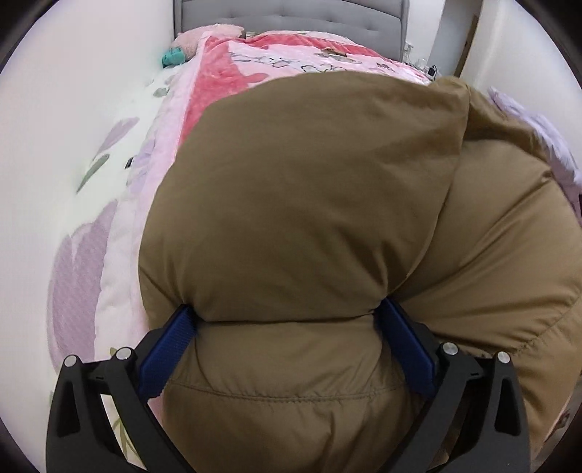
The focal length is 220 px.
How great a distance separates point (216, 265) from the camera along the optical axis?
88 mm

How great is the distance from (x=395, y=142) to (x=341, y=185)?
34 mm

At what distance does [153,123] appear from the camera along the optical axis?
1.082ft

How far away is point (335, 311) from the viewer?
98 millimetres

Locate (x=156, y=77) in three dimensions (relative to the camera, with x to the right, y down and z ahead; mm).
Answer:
(-530, -674, 598)

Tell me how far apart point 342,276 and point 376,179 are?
4.2 centimetres

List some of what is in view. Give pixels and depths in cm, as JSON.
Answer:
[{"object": "brown padded jacket", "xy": [309, 204], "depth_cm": 8.4}]

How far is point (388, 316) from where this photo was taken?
9.7 centimetres

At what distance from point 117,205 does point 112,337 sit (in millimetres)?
200

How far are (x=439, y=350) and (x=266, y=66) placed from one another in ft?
2.314

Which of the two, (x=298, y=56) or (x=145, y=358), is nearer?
(x=145, y=358)

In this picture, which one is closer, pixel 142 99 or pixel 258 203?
pixel 258 203

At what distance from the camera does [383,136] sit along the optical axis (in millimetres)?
82

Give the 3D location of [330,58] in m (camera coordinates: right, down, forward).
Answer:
(0.168, -0.741, 0.651)

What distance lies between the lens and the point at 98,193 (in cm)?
27.1

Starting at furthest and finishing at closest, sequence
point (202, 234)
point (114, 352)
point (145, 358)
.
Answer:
point (114, 352) → point (202, 234) → point (145, 358)

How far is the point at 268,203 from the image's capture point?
0.084 meters

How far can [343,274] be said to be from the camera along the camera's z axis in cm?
9.0
